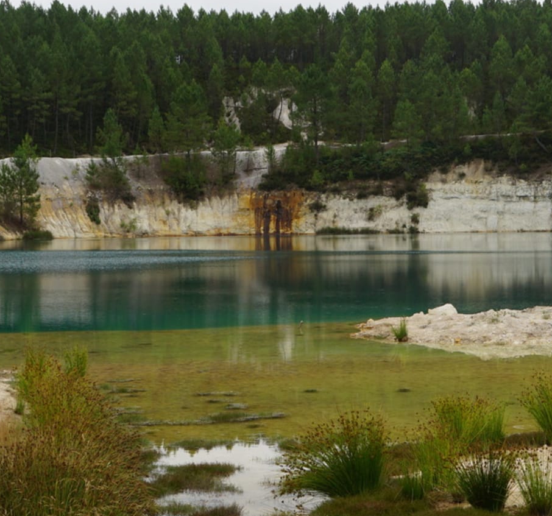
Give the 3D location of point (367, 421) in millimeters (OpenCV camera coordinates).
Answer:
(1515, 2716, 14898)

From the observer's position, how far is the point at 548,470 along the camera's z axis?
12.5 metres

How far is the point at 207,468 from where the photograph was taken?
14469 mm

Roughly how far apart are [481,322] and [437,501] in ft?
64.0

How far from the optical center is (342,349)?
1121 inches

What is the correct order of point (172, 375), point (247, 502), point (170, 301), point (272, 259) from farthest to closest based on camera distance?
point (272, 259), point (170, 301), point (172, 375), point (247, 502)

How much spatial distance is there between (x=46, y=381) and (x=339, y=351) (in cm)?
1311

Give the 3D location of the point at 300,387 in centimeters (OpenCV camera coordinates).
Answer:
(60, 316, 2175)

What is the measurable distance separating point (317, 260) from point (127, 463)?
61.1 metres

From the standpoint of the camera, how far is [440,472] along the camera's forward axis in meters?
12.6

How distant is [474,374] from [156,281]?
3389cm

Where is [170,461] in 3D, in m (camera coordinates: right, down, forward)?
(-1.77, 3.41, 15.01)

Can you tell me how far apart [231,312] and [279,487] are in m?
25.8

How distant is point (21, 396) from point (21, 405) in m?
0.41

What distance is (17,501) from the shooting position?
30.5 feet

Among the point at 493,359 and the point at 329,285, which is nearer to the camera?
the point at 493,359

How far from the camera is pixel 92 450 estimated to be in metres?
11.2

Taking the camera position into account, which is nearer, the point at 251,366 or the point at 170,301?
the point at 251,366

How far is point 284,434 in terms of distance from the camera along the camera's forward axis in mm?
16986

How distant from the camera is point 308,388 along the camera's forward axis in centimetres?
2164

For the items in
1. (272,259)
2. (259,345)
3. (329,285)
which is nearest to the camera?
(259,345)

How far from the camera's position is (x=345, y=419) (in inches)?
594

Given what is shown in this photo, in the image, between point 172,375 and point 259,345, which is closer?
point 172,375
